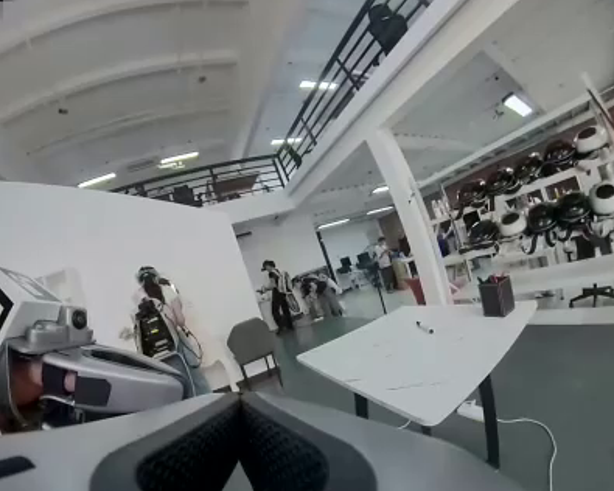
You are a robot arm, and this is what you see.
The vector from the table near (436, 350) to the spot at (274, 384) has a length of 2.2 meters.
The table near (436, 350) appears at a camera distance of 0.7 meters.
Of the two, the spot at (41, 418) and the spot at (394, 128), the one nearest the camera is the spot at (41, 418).
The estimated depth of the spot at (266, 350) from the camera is 2.1 meters.
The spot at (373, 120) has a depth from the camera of 2.8 meters.
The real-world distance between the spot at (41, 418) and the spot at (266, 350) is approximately 2.3 meters.
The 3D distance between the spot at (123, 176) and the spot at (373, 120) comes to 7.1 meters.
